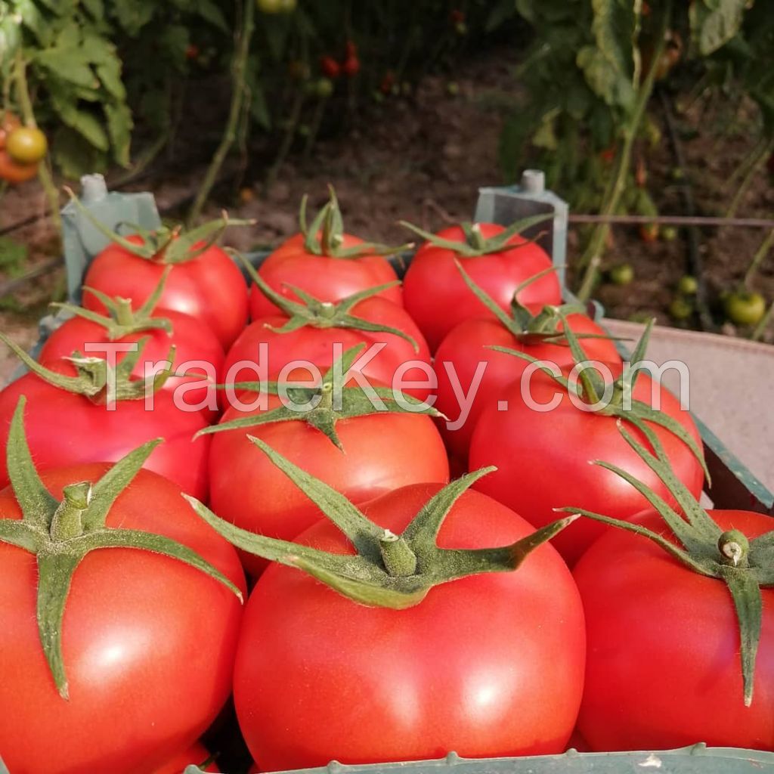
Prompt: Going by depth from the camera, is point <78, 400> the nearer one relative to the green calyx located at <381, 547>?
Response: No.

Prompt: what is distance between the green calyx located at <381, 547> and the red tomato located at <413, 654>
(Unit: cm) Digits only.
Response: 2.5

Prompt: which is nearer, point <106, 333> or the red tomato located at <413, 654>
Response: red tomato located at <413, 654>

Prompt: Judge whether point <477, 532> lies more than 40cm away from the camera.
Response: No.

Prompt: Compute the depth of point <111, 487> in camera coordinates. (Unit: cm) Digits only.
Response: 29.0

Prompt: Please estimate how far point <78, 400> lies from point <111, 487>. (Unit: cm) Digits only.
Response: 6.8

